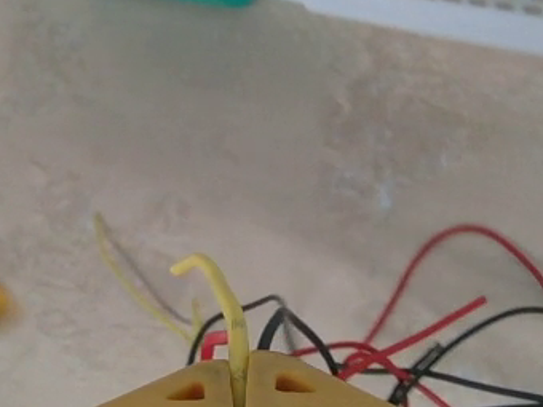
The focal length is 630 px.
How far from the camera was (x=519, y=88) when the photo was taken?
1.194 ft

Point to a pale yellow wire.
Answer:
(222,299)

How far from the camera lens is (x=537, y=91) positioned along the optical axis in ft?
1.181

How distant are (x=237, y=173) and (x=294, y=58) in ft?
0.289

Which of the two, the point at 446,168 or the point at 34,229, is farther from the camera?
the point at 34,229

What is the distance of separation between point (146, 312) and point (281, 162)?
0.459 ft

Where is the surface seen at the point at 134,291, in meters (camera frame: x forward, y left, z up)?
(0.443, 0.096, -0.061)

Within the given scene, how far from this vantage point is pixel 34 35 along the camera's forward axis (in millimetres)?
540

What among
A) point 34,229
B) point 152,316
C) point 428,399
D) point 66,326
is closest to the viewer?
point 428,399

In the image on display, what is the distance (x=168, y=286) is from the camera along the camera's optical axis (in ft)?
1.422

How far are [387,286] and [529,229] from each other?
3.30 inches

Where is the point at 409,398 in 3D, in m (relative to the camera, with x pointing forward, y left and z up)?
(0.357, -0.075, -0.106)

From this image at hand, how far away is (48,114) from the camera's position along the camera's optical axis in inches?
20.20

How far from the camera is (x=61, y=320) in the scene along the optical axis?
0.465 metres

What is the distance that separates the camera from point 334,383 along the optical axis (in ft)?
0.277

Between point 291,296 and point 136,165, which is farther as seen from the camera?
point 136,165

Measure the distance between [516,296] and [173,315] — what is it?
0.704 ft

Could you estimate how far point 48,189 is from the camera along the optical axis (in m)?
0.496
